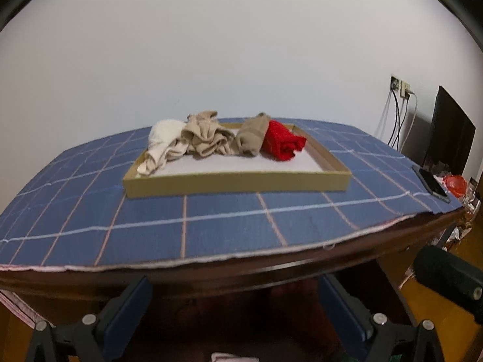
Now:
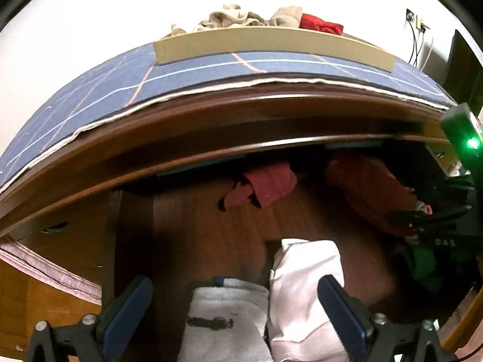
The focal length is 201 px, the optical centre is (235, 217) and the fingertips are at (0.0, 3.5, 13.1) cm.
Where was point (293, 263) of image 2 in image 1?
out of view
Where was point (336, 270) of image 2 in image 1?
out of view
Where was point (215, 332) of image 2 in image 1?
out of view
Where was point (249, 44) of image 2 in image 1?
[206, 189]
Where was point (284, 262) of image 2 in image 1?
out of view
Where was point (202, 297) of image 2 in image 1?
out of view
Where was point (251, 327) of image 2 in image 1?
out of view
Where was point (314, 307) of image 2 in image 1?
out of view
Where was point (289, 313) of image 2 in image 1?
out of view
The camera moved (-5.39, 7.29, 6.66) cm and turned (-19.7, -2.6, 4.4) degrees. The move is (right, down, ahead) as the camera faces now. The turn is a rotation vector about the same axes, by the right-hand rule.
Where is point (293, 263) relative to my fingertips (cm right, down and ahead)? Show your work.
In image 1: out of view, so can't triangulate
Depth ≈ 17.5 cm
Right of the camera ≈ 5.3 cm
Down from the camera ≈ 4.2 cm
Offset = (right, down, depth) - fingertips = (5.3, 4.2, 17.5) - (0.0, 3.5, 13.1) = (5.3, 0.7, 4.4) cm
Is that point where the fingertips would close? no
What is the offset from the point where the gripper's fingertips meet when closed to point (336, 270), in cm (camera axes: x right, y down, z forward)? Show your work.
In image 1: out of view, so can't triangulate
Depth ≈ 16.6 cm
Right of the camera ≈ 9.4 cm
Down from the camera ≈ 4.9 cm
Offset = (right, down, depth) - fingertips = (9.4, 4.9, 16.6) - (0.0, 3.5, 13.1) = (9.4, 1.4, 3.5) cm
Is that point where the fingertips would close? no
